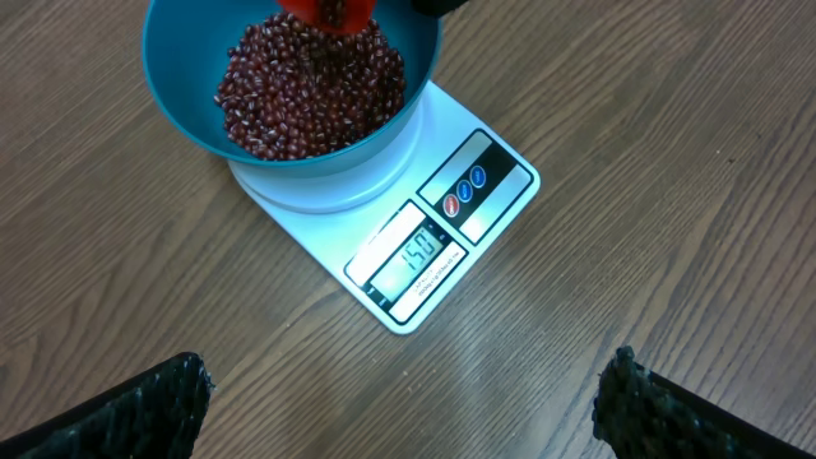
1. Forward distance along the gripper's axis, fingertips to the scale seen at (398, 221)?
I'd say 18.5cm.
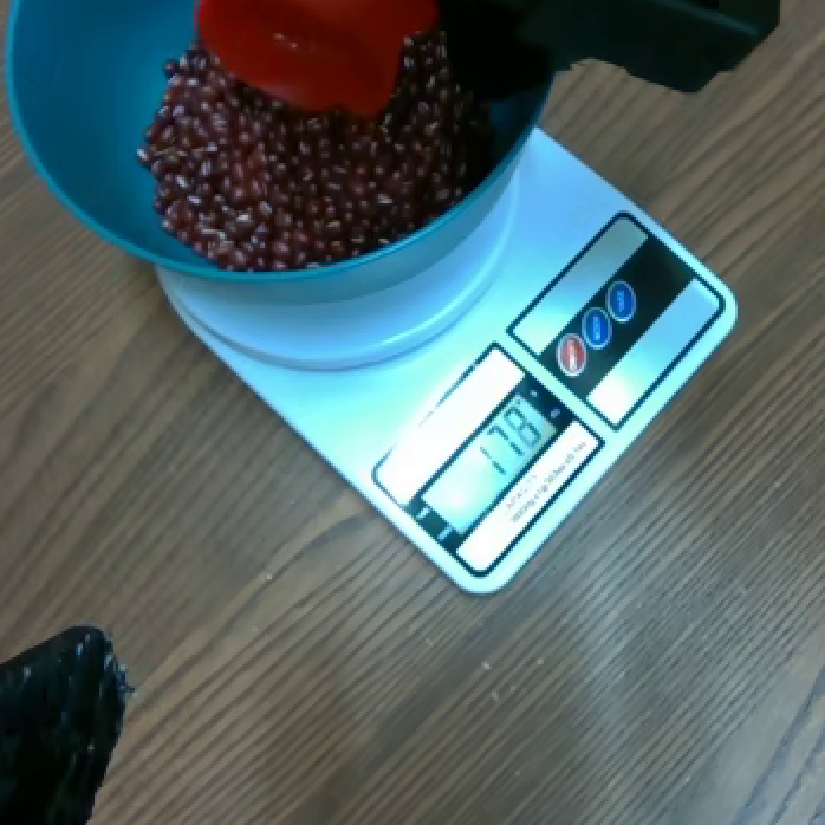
2. Forward distance along the gripper's axis, fingertips to the blue bowl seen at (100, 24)?
I'd say 22.0cm.
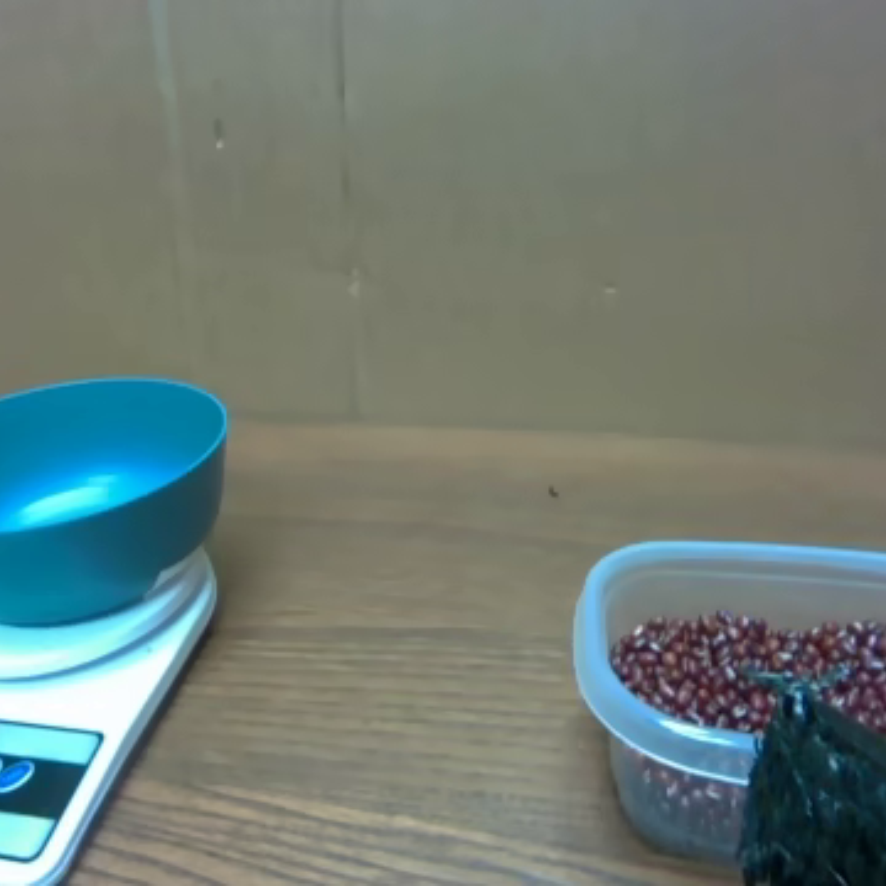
3. Forward distance along the gripper's axis, fingertips to the blue bowl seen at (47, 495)?
I'd say 32.5cm.
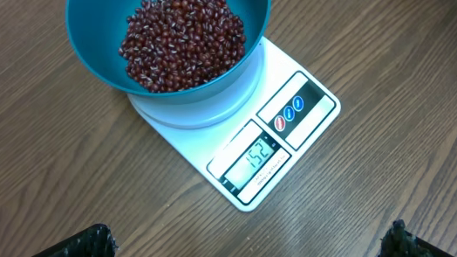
4. Forward distance along the gripper's axis, fingertips to the scale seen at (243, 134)?
I'd say 18.6cm.
